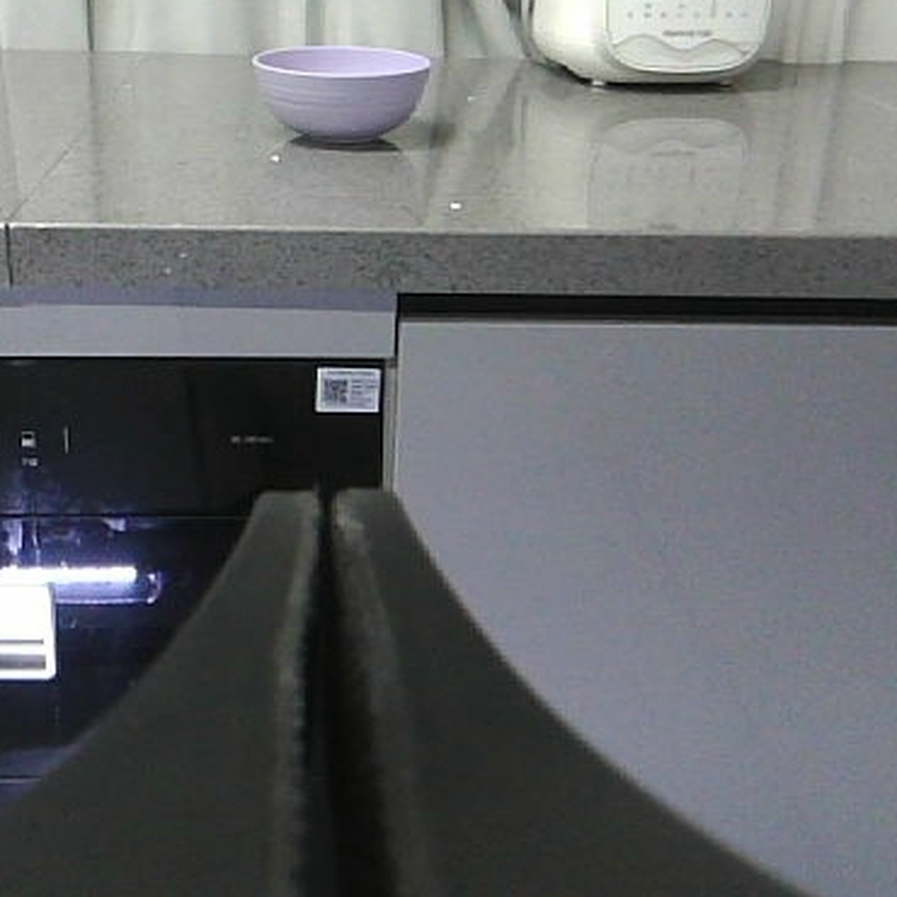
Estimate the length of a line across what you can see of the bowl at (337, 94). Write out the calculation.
Real size ≈ 11.7 cm
Edges: (263, 94), (423, 94)
Size in the image = 423 − 263 = 160 px
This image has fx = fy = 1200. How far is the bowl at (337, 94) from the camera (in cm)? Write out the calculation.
Distance = focal length × real size / size in the image = 1200 × 11.7 / 160 = 87.8 cm
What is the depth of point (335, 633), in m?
0.102
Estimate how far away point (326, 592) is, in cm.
10.1
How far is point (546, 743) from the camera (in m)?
0.075
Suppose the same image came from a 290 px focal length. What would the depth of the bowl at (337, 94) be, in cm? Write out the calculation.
Distance = focal length × real size / size in the image = 290 × 11.7 / 160 = 21.2 cm
